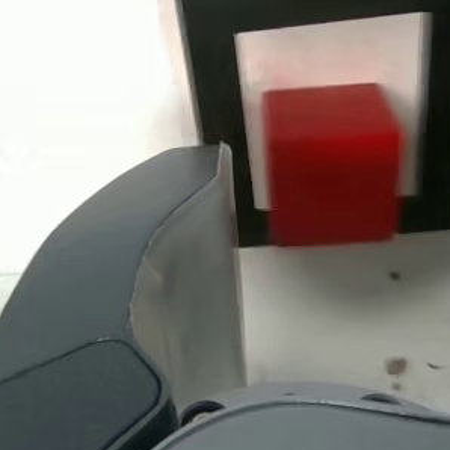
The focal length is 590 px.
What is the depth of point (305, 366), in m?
0.279
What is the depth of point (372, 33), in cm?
19.4
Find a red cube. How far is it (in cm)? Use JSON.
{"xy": [335, 138], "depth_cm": 17.2}
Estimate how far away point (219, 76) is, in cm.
20.3
